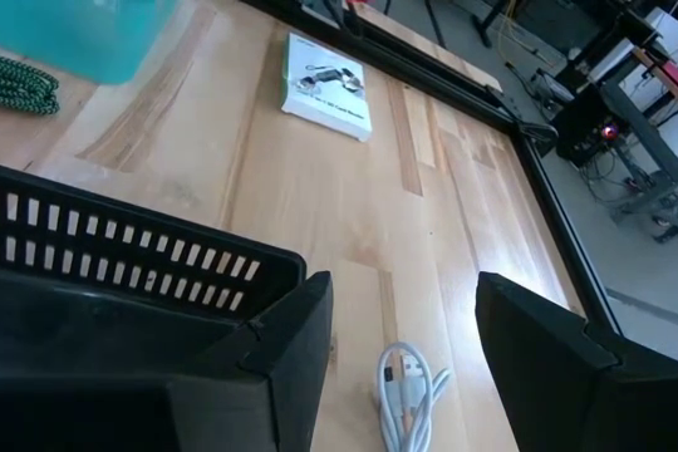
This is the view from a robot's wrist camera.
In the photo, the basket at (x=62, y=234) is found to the left of the gripper.
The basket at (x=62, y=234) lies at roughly 17.0 cm from the camera.
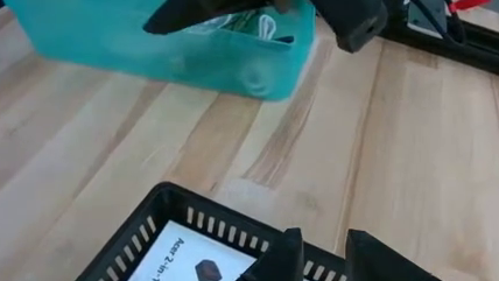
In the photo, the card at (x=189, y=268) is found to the left of the gripper.
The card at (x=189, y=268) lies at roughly 20.8 cm from the camera.
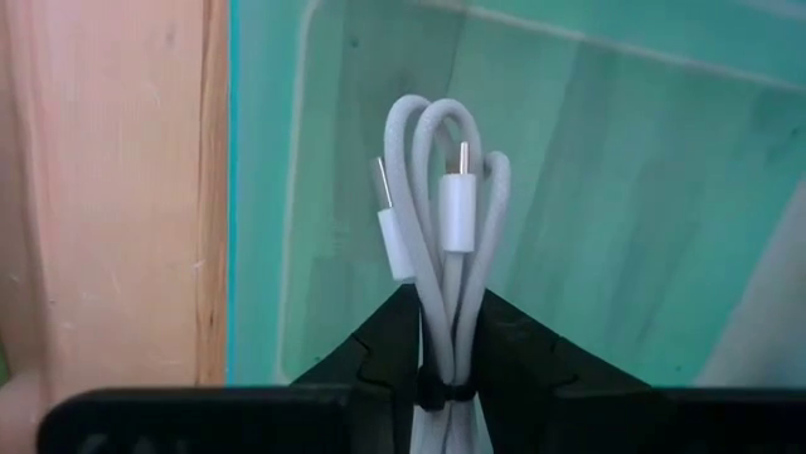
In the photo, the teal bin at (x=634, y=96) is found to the right of the gripper.
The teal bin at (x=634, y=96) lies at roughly 17.0 cm from the camera.
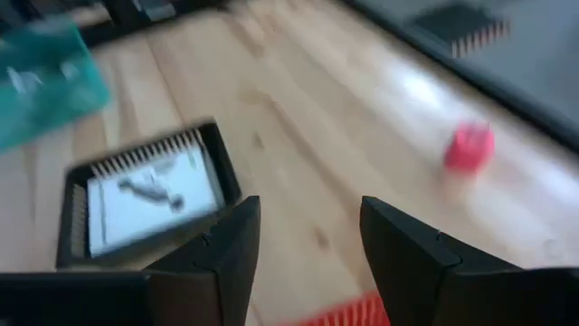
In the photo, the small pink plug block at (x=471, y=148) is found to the right of the gripper.
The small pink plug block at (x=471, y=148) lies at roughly 28.1 cm from the camera.
